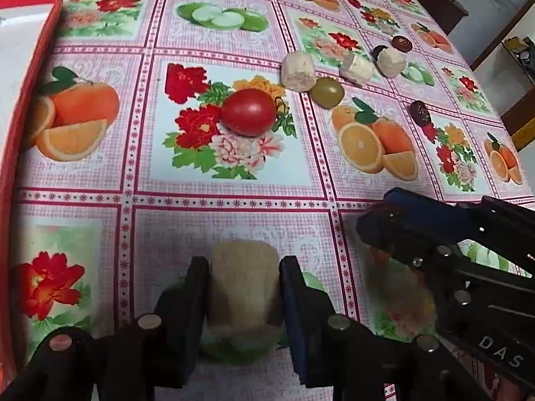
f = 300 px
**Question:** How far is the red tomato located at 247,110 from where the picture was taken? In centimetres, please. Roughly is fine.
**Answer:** 17 cm

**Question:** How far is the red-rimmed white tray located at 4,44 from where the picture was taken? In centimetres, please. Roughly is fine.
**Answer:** 17 cm

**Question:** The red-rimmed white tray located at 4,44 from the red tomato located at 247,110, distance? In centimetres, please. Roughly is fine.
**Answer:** 21 cm

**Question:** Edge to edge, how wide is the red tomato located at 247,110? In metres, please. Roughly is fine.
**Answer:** 0.03 m

